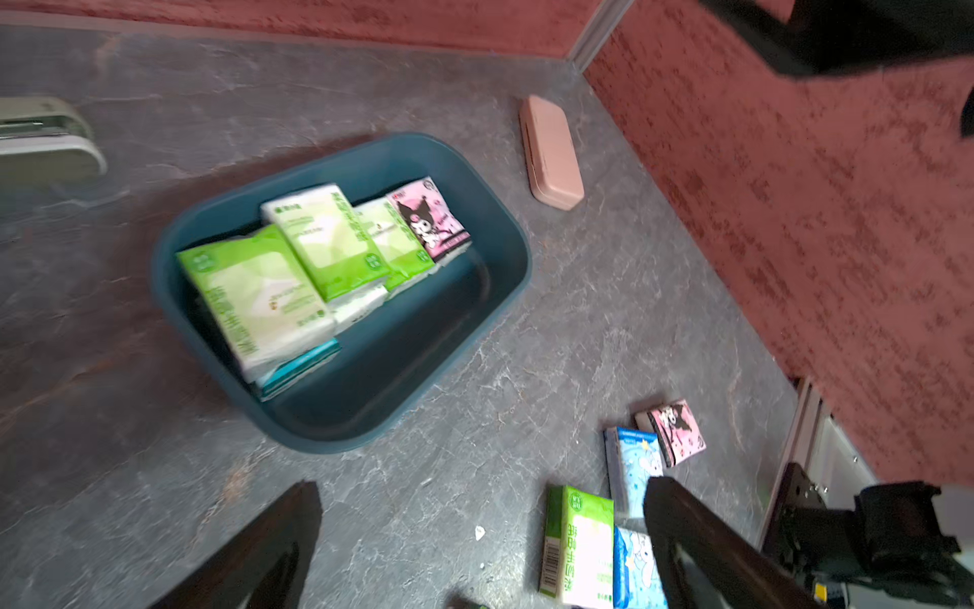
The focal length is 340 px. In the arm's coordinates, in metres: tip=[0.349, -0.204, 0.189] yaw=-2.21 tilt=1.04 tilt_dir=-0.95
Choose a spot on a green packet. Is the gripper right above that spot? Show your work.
Green packet: pixel (336, 250)
Spot straight below the gripper: (363, 500)
Error right in the picture ~ -0.051 m
Error up in the picture ~ 0.138 m
Picture right, in the arm's axes = (cos(yaw), sin(yaw)) = (cos(-2.21), sin(-2.21)) = (-0.597, -0.803)
Picture up, in the arm's axes = (-sin(yaw), cos(yaw)) = (0.803, -0.597)
Move = error right * picture right + error up * picture up = -0.051 * (-0.597, -0.803) + 0.138 * (0.803, -0.597) = (0.141, -0.041) m
Goal = tip + move = (0.349, -0.204) + (0.141, -0.041) = (0.490, -0.245) m
Length of the move = sqrt(0.141**2 + (-0.041)**2) = 0.147 m
Lined up (within 0.02 m)? 0.147 >= 0.02, so no
